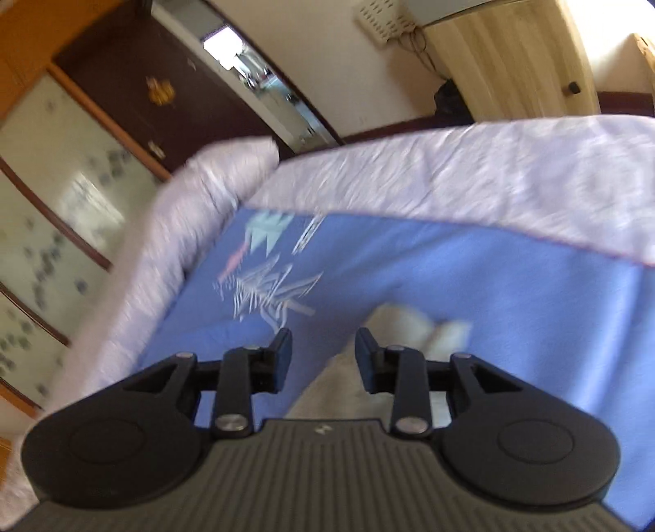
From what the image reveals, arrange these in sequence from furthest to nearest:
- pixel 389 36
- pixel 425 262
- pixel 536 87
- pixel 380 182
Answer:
pixel 389 36 → pixel 536 87 → pixel 380 182 → pixel 425 262

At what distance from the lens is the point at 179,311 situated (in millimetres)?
550

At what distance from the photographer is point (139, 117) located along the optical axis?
1739mm

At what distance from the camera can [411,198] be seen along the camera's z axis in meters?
0.28

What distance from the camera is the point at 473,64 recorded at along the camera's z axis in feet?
1.84

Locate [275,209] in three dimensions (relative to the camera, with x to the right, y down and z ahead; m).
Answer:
(-0.080, -0.094, 0.516)

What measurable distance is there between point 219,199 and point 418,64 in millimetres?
1007

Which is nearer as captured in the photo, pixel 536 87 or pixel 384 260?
pixel 384 260

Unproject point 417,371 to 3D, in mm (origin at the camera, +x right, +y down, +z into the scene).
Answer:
(27, 31, 79)

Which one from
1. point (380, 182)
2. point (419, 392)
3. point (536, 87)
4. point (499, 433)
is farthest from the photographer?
point (536, 87)

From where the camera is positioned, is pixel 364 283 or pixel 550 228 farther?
pixel 364 283

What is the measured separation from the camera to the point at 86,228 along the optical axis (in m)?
1.62

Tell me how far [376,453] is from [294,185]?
0.51 metres

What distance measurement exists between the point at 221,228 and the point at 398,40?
1037 mm

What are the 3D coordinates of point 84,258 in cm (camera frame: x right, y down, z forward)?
(-167.3, -3.9, 166.0)

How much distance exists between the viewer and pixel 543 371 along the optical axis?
0.12 metres

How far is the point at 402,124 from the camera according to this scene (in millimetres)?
1388

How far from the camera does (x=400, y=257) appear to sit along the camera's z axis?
0.816ft

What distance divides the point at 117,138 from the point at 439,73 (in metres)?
1.96

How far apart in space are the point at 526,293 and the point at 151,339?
0.66 metres

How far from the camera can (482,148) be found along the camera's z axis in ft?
0.82

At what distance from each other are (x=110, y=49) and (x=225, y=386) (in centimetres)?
271.8
